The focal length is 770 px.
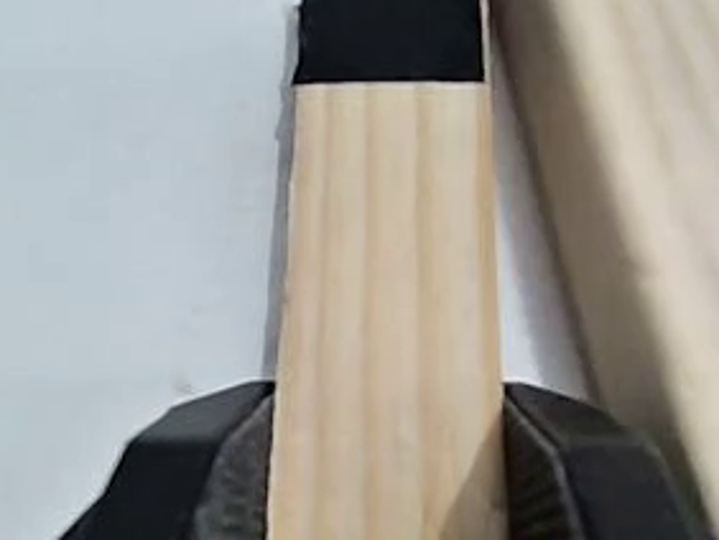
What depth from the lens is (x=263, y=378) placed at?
10.7 centimetres

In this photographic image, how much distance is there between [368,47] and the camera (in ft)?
0.389

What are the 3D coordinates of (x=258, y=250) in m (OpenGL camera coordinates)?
(-0.015, 0.003, -0.116)

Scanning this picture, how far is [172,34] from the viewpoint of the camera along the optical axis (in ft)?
0.432

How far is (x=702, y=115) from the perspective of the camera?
0.108 metres

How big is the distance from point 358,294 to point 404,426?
0.74 inches

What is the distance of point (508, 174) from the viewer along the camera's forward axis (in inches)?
4.94

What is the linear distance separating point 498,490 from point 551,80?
6.4 centimetres

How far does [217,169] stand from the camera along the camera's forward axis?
0.398ft

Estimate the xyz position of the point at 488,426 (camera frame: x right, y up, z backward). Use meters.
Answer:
(0.015, -0.019, -0.090)

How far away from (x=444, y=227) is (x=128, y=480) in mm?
53

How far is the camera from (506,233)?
0.121m

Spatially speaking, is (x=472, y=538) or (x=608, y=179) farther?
(x=608, y=179)

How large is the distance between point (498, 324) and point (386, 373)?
0.016 meters

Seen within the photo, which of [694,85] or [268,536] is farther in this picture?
[694,85]

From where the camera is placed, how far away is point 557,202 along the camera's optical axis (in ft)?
0.386

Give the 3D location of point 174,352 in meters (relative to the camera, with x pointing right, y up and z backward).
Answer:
(-0.026, -0.012, -0.108)

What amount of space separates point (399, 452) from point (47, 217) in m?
0.063

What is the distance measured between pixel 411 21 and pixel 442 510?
2.87 inches

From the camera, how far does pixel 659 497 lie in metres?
0.066
